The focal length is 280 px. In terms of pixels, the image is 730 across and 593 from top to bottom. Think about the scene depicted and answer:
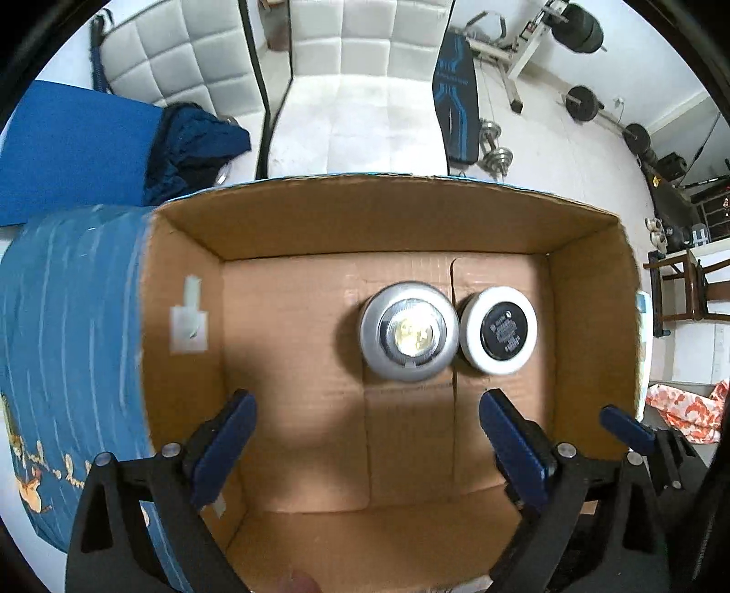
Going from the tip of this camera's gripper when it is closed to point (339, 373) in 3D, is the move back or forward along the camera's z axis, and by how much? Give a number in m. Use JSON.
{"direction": "forward", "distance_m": 0.082}

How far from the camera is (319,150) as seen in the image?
526 mm

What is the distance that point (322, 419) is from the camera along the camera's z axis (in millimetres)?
208

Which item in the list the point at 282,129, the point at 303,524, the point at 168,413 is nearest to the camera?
the point at 168,413

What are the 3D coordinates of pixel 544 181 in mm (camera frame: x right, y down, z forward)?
(839, -609, 1035)

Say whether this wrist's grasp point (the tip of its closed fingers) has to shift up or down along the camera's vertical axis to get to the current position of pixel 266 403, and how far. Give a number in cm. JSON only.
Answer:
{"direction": "down", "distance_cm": 4.0}

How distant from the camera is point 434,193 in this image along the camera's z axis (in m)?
0.13

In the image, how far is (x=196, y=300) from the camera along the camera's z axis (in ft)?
0.54

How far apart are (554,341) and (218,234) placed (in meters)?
0.30

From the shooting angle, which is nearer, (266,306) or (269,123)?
(266,306)

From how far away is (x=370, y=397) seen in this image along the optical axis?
21.4 cm

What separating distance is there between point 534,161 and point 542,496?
145.8cm

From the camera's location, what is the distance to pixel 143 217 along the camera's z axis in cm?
20.9

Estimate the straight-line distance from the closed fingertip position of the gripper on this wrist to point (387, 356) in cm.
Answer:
4.1

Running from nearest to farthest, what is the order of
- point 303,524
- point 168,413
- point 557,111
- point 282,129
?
point 168,413 → point 303,524 → point 282,129 → point 557,111

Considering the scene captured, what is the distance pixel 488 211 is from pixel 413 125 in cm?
54.8

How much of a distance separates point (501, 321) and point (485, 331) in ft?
0.05

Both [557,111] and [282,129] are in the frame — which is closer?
[282,129]

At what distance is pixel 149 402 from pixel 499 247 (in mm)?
270

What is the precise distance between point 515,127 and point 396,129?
98.4 cm

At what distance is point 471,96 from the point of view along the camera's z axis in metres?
0.85

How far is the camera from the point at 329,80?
0.54 m

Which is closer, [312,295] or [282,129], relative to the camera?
[312,295]

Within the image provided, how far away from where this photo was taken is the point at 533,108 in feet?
3.54

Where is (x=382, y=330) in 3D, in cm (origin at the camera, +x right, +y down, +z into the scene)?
(0.9, 1.3, 16.8)

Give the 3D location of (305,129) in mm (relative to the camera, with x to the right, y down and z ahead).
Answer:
(-138, -406, 526)

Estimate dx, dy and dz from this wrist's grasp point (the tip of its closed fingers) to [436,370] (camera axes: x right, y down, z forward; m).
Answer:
(0.045, 0.004, 0.044)
